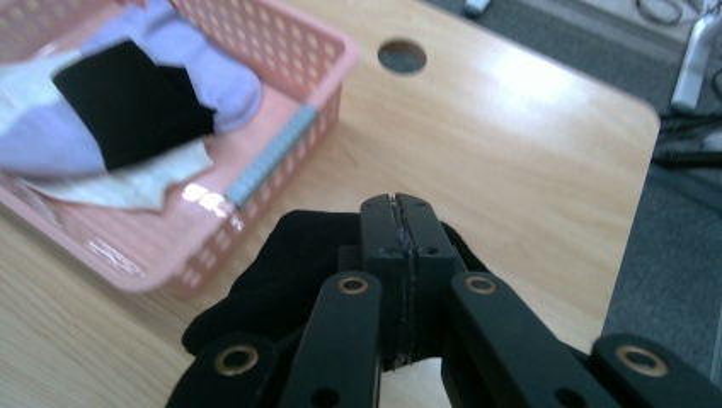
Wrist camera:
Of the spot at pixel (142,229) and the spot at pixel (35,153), the spot at pixel (35,153) is higher.
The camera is 272 mm above the tabletop.
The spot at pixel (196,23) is 23 mm above the tabletop.
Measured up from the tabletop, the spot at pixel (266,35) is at 52 mm.
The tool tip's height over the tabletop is 167 mm.
